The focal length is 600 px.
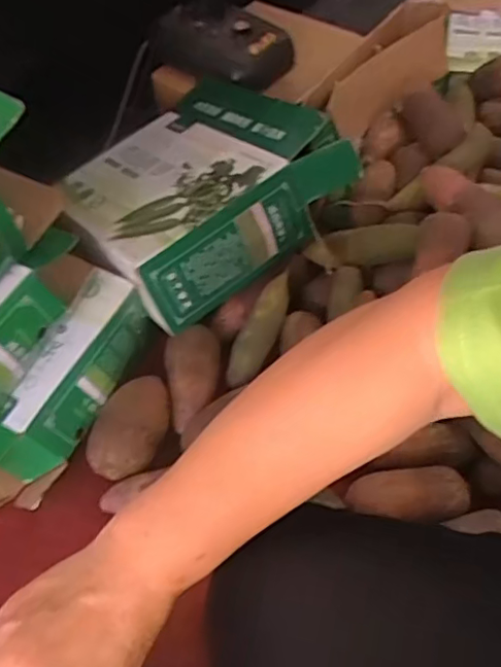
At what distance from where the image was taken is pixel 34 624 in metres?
0.295

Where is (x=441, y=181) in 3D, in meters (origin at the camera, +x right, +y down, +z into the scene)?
(0.279, -0.219, 0.894)

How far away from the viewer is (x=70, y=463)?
2.736ft

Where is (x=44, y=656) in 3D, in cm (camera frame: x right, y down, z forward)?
(-9.9, 15.6, 28.2)

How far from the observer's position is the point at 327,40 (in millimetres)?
1348

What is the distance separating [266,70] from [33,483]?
32.78 inches

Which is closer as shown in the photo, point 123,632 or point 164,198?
point 123,632

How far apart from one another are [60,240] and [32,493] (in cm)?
33.8

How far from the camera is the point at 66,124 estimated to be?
1514 millimetres

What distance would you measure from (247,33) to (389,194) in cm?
41.5

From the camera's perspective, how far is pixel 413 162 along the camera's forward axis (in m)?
1.029

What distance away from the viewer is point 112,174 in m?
1.034

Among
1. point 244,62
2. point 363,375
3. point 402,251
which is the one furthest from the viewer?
point 244,62

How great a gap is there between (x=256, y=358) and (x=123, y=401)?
0.206 meters

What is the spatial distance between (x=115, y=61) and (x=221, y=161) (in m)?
0.681

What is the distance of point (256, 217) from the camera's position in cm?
88.6

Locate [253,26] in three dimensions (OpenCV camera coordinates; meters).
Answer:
(0.006, -0.559, 1.162)

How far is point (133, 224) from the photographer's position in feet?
2.927

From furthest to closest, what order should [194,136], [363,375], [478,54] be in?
[478,54] > [194,136] > [363,375]

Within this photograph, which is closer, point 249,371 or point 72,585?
point 72,585

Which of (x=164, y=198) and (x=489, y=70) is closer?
(x=164, y=198)

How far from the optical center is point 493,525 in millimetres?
706

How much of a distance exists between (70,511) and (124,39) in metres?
1.061
